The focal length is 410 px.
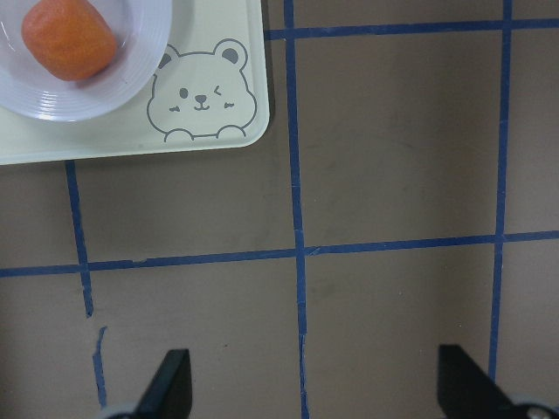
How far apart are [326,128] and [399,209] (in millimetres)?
126

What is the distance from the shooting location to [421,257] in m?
0.482

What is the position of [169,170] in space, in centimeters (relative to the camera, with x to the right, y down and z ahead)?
(-12.2, -4.3, 44.6)

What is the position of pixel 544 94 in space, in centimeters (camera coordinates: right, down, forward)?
(29.6, -12.9, 45.5)

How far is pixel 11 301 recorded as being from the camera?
1.497 feet

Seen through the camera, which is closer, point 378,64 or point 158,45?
point 158,45

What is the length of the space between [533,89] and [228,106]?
1.116 ft

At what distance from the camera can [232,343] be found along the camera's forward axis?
1.593ft

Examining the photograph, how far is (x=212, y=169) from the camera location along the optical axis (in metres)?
0.448

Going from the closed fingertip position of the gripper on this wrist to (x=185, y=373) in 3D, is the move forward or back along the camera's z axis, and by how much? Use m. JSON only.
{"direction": "back", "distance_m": 0.020}

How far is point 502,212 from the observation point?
47.7 centimetres

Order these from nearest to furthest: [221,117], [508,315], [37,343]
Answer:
[221,117] < [37,343] < [508,315]

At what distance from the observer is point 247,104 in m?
0.437

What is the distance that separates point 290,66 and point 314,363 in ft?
1.144

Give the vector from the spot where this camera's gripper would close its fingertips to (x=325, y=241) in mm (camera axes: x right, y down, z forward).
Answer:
(39, -21, 311)

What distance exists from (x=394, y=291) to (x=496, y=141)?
0.685ft

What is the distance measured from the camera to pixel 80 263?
45.4cm

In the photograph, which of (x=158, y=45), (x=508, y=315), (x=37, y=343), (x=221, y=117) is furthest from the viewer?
(x=508, y=315)

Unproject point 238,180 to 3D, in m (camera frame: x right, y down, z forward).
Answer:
(-0.048, -0.033, 0.452)

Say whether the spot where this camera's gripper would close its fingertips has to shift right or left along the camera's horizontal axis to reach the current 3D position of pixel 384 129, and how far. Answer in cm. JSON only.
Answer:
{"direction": "right", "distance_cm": 10.3}

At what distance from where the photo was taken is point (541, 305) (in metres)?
0.502

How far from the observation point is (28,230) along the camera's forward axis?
44.6cm

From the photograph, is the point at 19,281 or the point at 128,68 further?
the point at 19,281

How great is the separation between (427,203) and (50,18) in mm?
419

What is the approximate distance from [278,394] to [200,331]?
12.7 centimetres

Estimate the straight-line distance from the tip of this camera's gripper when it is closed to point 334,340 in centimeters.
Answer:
35.3

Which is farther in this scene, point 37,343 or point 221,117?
point 37,343
